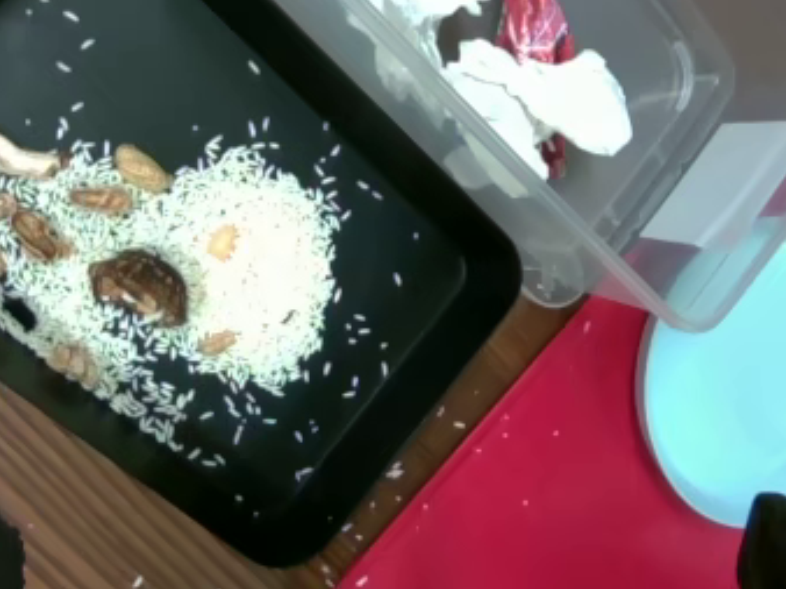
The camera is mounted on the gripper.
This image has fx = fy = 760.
is the robot hand on the right or left of the black tray near (201, 61) in this shot?
right
Lateral avoidance of the plate near (759, 394): which direction should the gripper move?
left
To reach the plate near (759, 394), which vertical direction in the picture must the black tray near (201, 61) travel?
down
